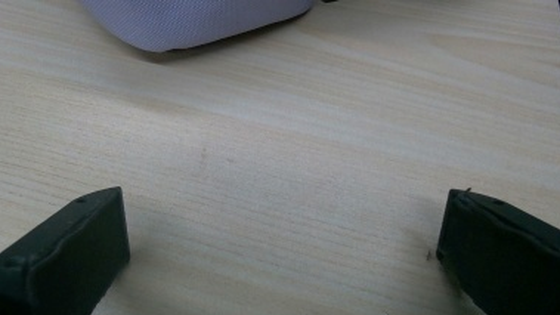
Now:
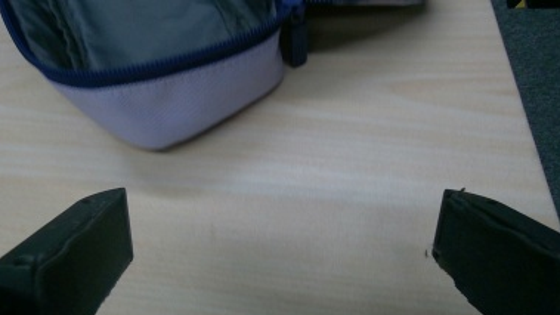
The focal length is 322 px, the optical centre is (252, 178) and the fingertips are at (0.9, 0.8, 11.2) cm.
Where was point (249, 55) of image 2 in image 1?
out of view
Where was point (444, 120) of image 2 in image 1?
[487, 82]
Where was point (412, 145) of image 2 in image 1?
[449, 102]
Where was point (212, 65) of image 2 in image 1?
out of view
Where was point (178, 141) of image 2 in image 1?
[177, 48]
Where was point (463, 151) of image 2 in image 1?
[505, 117]
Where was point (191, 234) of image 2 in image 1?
[177, 155]
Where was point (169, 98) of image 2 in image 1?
out of view
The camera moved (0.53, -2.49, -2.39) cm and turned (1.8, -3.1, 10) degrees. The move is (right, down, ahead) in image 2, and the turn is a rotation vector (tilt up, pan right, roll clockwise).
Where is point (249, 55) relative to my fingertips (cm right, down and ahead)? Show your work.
Match in image 1: out of view, so can't triangulate
Depth ≈ 14.1 cm
Right of the camera = (x - centre x) * depth / focal length = (249 - 252) * 14.1 / 322 = -0.1 cm
Down from the camera = (y - centre y) * depth / focal length = (55 - 178) * 14.1 / 322 = -5.4 cm
Offset = (right, down, depth) - fingertips = (-0.1, -5.4, 14.1) - (0.9, 0.8, 11.2) = (-1.0, -6.2, 2.9) cm
Between the fingers? no
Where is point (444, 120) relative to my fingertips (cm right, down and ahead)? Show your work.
Match in image 1: (487, 82)
Lens distortion: small
With the camera's turn undone = (487, 82) rotated by (-1.8, 3.1, -10) degrees = (492, 47)
Disparity in y = 47 - 120 = -73 px
Pixels from centre = 47 - 178 = -131 px
Depth = (focal length * move down - pixels from centre * move ahead) / disparity = (322 * (-2.49) - (-131) * (-2.39)) / (-73) = (-801.78 - 313.09) / (-73) = -1114.87 / (-73) = 15.3 cm
Right of the camera = (x - centre x) * depth / focal length = (444 - 252) * 15.3 / 322 = 9.1 cm
Down from the camera = (y - centre y) * depth / focal length = (120 - 178) * 15.3 / 322 = -2.8 cm
Offset = (right, down, depth) - fingertips = (9.1, -2.8, 15.3) - (0.9, 0.8, 11.2) = (8.2, -3.6, 4.1) cm
Between the fingers? no
